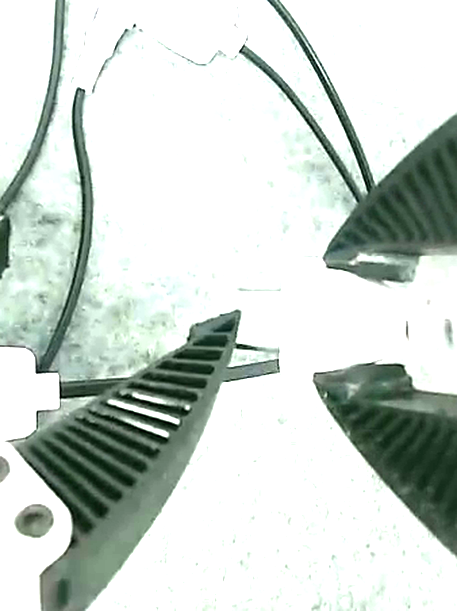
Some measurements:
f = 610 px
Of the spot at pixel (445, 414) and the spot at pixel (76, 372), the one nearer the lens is the spot at pixel (445, 414).
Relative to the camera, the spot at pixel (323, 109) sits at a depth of 26.8cm.
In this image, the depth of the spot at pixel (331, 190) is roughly 26.5cm.
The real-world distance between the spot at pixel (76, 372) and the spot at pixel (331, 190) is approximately 13.3cm.
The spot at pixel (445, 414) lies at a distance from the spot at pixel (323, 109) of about 20.4cm.
